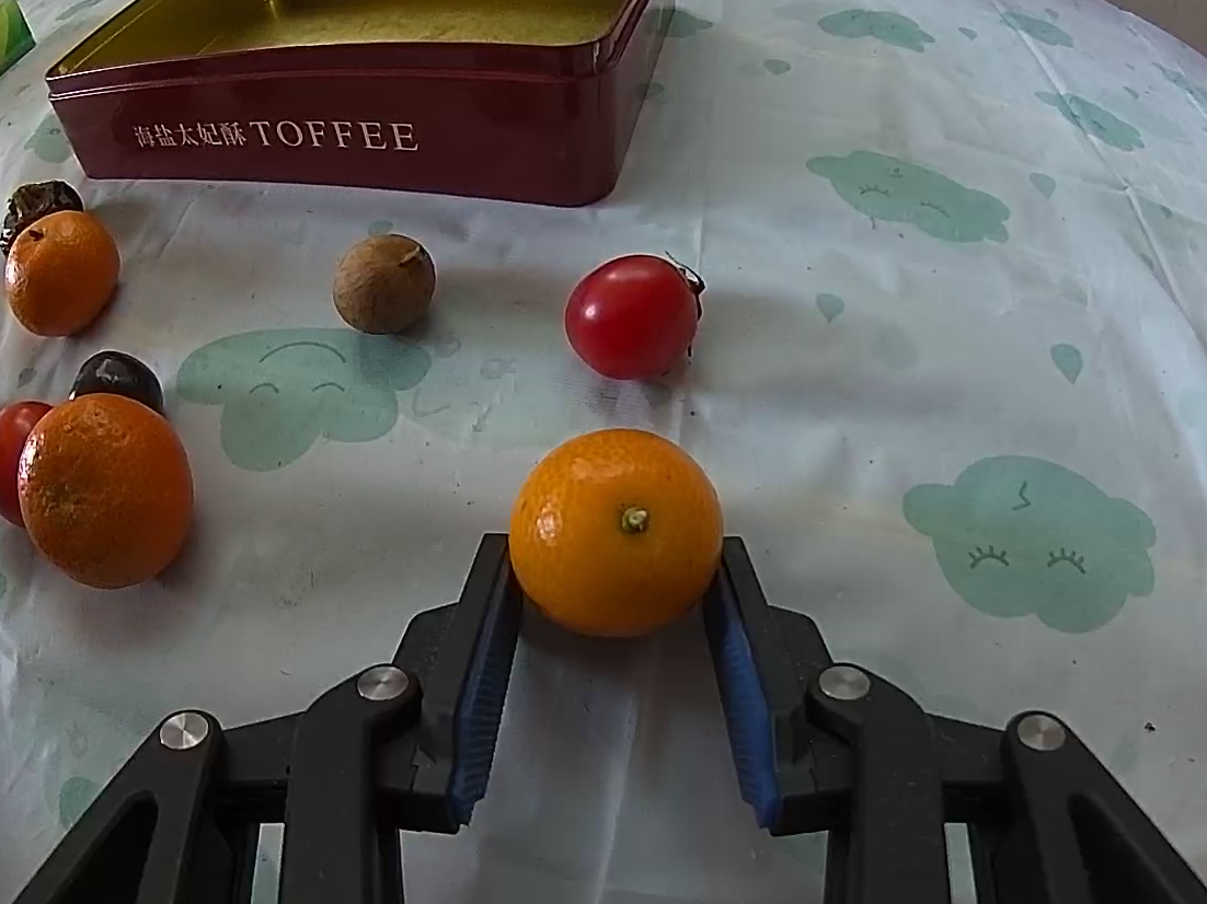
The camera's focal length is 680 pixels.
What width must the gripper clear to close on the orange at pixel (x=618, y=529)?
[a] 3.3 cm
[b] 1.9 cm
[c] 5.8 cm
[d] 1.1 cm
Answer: a
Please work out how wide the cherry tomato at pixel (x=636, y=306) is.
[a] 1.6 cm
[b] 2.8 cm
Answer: b
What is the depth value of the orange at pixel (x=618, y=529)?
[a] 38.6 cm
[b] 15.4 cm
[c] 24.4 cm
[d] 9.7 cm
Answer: d
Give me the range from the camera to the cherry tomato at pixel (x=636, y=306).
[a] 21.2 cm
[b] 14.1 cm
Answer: b
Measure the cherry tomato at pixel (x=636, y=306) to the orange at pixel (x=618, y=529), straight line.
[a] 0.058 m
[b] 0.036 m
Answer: a
